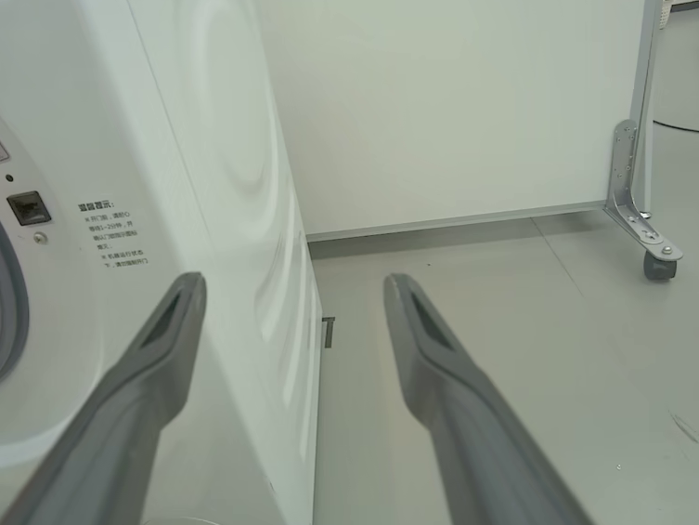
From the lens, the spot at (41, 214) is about 26.5cm away.
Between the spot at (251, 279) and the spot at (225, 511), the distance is 23.0cm.
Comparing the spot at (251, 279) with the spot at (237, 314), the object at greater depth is the spot at (251, 279).
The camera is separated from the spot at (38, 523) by 4.9cm.
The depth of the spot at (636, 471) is 57.9cm.
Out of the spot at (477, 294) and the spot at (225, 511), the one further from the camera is the spot at (477, 294).
